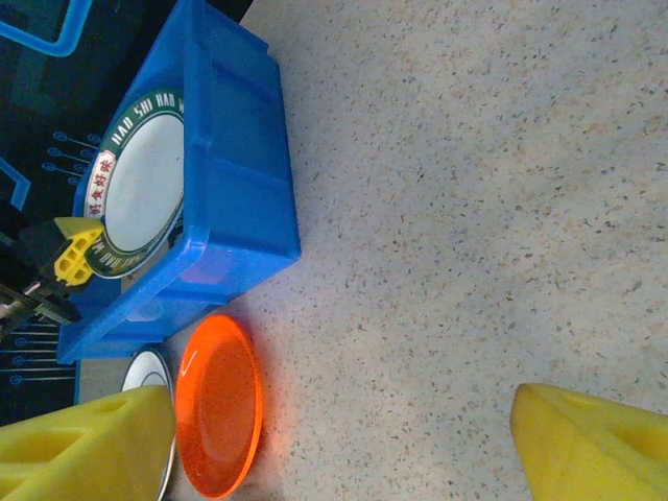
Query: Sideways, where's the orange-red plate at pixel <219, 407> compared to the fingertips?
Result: 10.7 centimetres left, approximately.
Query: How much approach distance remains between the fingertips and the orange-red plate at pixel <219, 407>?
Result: Looks like 20.1 centimetres.
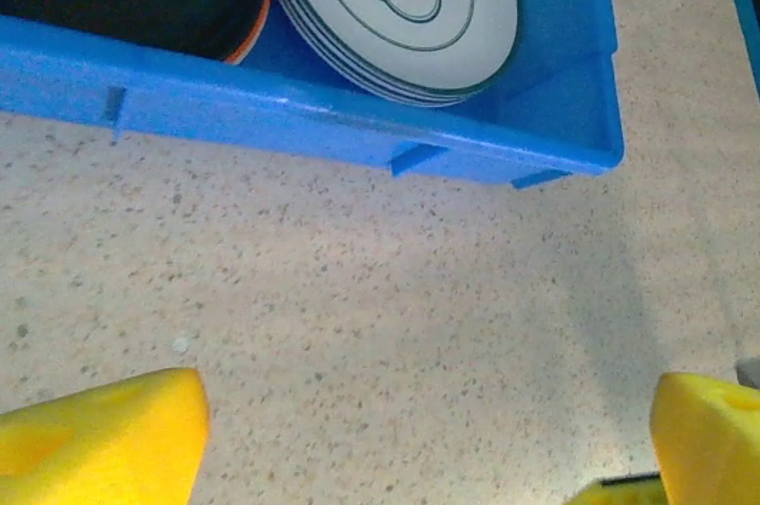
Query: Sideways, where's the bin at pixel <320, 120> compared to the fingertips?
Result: 4.5 centimetres left, approximately.
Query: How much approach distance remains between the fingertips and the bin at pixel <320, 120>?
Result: Looks like 15.1 centimetres.
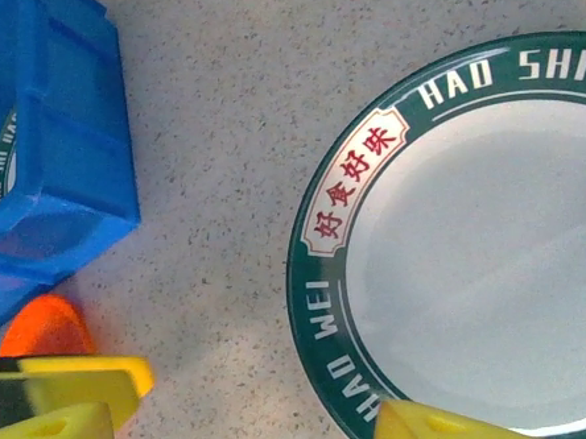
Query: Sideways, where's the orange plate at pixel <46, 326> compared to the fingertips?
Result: 15.3 centimetres left, approximately.
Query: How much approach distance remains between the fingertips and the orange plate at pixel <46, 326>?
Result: Looks like 26.7 centimetres.
